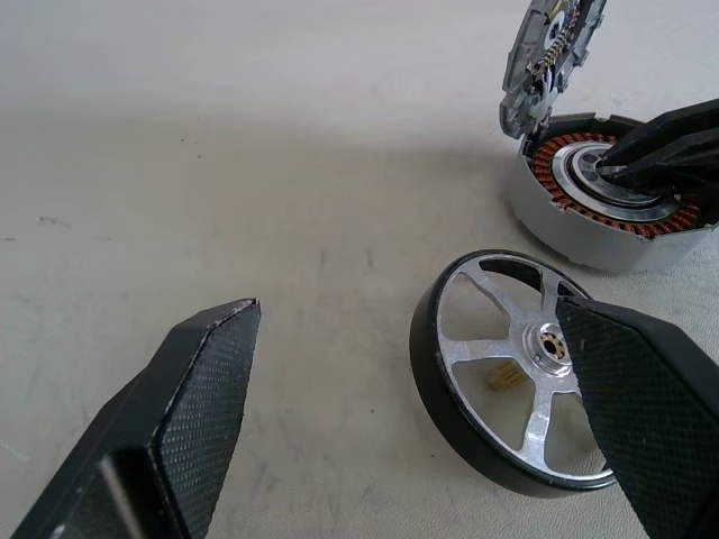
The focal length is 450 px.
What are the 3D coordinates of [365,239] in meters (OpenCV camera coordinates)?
(0.003, -0.015, 0.210)

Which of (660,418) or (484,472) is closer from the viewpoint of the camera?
(660,418)

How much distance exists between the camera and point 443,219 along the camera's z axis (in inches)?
8.81

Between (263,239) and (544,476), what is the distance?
0.479 feet

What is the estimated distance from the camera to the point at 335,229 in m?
0.213

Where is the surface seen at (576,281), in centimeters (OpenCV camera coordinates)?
(9.9, 0.4, 20.3)

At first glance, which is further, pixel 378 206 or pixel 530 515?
pixel 378 206

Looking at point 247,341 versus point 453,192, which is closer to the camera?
point 247,341

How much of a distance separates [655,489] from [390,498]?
0.289 feet

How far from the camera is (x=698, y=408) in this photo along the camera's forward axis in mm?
61

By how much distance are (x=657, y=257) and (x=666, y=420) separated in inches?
6.18

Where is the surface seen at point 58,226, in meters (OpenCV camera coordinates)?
(-0.137, -0.021, 0.200)

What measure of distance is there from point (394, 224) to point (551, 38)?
10.3 centimetres

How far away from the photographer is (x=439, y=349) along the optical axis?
0.129m

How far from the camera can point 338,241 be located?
0.208 meters

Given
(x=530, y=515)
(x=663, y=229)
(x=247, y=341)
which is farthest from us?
(x=663, y=229)

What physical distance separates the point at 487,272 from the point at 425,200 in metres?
0.067

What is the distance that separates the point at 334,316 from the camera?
18.2cm

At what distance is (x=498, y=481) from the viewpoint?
0.396 ft

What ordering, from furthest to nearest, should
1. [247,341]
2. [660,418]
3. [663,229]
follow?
[663,229]
[247,341]
[660,418]

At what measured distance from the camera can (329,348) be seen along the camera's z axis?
17.2 centimetres

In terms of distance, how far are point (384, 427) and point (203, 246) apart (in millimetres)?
112

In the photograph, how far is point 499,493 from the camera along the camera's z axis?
5.48 inches
